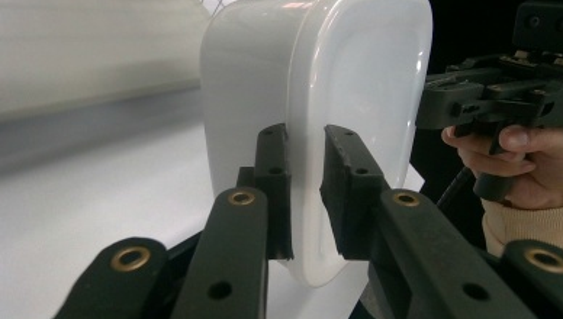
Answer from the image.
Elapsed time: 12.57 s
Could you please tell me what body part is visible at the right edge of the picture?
A person's hand
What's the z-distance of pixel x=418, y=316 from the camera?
6cm
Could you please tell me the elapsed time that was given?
12.57 s
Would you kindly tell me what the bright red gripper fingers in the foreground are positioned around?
The gripper fingers are actually black, not red, and they are positioned around the edge of a white plastic object.
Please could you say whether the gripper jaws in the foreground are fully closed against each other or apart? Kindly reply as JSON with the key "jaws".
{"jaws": "apart"}
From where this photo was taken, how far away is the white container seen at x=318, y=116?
12cm
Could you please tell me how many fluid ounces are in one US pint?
16 US fluid ounces
